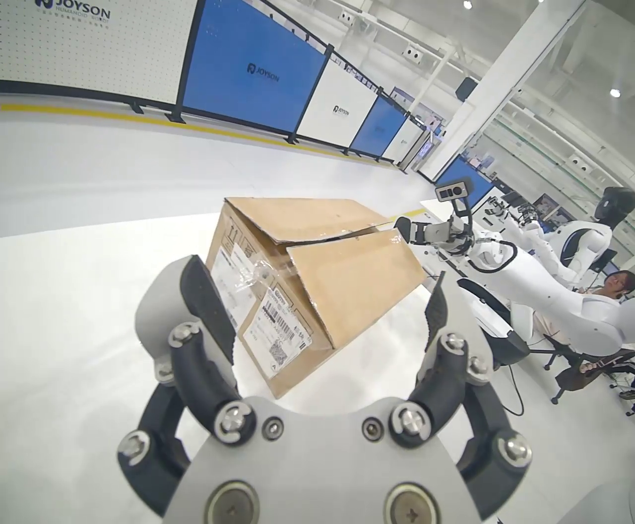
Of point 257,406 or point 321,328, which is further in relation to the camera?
point 321,328

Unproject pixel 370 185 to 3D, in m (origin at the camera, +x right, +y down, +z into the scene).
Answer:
(0.753, -1.242, 3.812)

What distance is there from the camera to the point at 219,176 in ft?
6.038

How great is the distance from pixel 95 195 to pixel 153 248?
1.215 meters

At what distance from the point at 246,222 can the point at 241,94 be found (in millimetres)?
2755

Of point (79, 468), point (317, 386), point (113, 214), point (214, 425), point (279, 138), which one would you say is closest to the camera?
point (214, 425)

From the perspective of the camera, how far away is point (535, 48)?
3.895 metres

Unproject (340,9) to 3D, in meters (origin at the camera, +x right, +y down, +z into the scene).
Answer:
(0.340, -5.311, 4.630)

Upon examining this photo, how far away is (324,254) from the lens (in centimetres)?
29.1

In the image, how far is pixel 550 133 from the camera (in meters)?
5.052

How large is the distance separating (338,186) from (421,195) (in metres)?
2.814

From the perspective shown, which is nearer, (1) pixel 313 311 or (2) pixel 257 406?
(2) pixel 257 406

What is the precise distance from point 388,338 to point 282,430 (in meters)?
0.531

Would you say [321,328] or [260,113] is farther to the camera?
[260,113]

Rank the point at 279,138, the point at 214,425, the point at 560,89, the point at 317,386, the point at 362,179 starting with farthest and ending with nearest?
1. the point at 560,89
2. the point at 362,179
3. the point at 279,138
4. the point at 317,386
5. the point at 214,425

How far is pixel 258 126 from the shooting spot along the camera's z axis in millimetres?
2784

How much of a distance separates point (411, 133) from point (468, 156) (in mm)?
1899

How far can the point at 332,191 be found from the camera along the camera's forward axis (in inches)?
111.09

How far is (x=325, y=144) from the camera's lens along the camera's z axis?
3.825m

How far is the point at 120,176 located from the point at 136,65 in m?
1.041

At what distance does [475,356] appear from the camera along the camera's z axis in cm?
8.1

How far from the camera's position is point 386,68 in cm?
525.7

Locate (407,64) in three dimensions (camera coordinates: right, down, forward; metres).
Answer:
(1.894, -4.496, 5.159)
